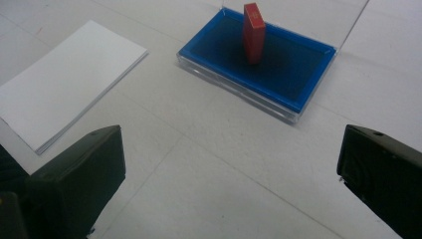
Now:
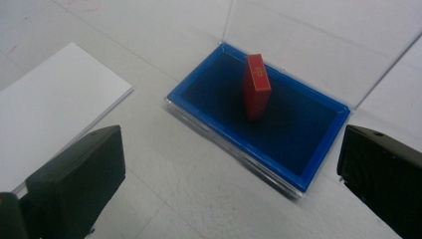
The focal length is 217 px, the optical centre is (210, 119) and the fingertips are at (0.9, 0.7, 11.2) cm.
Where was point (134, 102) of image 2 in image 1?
[150, 62]
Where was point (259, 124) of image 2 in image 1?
[258, 66]
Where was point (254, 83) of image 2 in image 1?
[251, 23]
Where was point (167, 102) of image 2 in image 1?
[179, 57]
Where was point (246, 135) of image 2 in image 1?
[248, 75]
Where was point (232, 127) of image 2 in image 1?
[236, 70]
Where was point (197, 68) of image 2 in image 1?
[203, 29]
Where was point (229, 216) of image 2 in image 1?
[238, 140]
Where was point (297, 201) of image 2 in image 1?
[294, 125]
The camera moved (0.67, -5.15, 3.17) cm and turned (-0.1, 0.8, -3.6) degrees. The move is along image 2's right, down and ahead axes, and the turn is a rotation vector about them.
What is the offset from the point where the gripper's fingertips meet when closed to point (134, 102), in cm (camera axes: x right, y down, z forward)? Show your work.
In image 1: (150, 62)
Lens distortion: small
With the camera's turn undone = (150, 62) rotated by (0.1, -0.8, 3.6) degrees = (150, 58)
Shift in y = 58 - 102 = -44 px
Pixels from centre = 58 - 119 = -61 px
Depth = (focal length * move down - pixels from centre * move ahead) / shift = (217 * (-5.15) - (-61) * 3.17) / (-44) = (-1117.55 - (-193.37)) / (-44) = -924.18 / (-44) = 21.0 cm
Right of the camera = (x - centre x) * depth / focal length = (134 - 210) * 21.0 / 217 = -7.4 cm
Down from the camera = (y - centre y) * depth / focal length = (102 - 119) * 21.0 / 217 = -1.6 cm
Offset = (right, down, depth) - fingertips = (-7.4, -1.6, 21.0) - (0.9, 0.7, 11.2) = (-8.3, -2.3, 9.8) cm
Would the fingertips close on that exact spot? no
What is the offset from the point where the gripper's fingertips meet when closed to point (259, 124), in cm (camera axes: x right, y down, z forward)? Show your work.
In image 1: (258, 66)
Lens distortion: small
With the camera's turn undone = (258, 66) rotated by (0.1, -0.8, 3.6) degrees = (258, 69)
Shift in y = 69 - 124 = -55 px
Pixels from centre = 69 - 119 = -50 px
Depth = (focal length * move down - pixels from centre * move ahead) / shift = (217 * (-5.15) - (-50) * 3.17) / (-55) = (-1117.55 - (-158.5)) / (-55) = -959.05 / (-55) = 17.4 cm
Right of the camera = (x - centre x) * depth / focal length = (259 - 210) * 17.4 / 217 = 3.9 cm
Down from the camera = (y - centre y) * depth / focal length = (124 - 119) * 17.4 / 217 = 0.4 cm
Offset = (right, down, depth) - fingertips = (3.9, 0.4, 17.4) - (0.9, 0.7, 11.2) = (3.0, -0.3, 6.2) cm
Would the fingertips close on that exact spot? no
